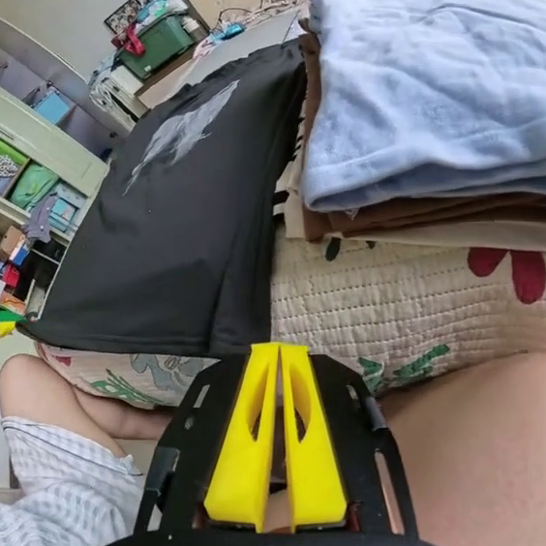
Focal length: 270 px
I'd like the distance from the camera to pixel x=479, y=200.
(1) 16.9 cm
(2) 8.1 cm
1
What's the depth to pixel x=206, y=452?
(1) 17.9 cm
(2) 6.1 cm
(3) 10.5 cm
2
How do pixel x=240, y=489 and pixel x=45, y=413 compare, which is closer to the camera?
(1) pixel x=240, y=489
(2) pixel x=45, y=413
1
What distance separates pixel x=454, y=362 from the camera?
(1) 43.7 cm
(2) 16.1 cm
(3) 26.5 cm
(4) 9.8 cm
3
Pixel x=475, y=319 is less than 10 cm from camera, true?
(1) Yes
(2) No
2
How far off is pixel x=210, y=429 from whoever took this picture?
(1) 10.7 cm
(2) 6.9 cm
2
